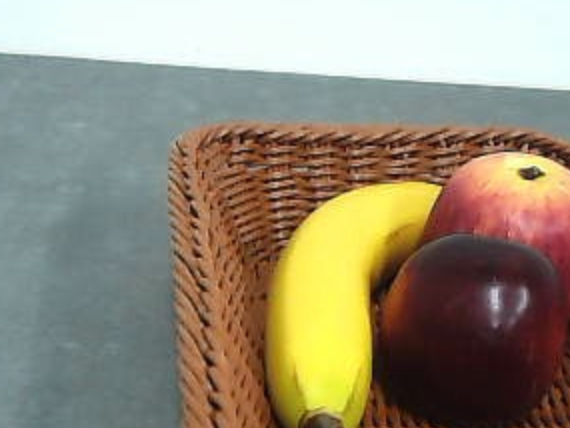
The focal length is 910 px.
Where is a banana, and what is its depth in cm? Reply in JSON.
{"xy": [327, 309], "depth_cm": 31.2}
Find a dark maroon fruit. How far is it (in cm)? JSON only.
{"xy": [473, 325], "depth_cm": 29.8}
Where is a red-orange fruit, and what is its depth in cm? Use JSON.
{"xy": [521, 209], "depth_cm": 33.9}
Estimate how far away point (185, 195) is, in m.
0.351
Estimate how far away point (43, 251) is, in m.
0.440
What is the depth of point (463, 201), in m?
0.350
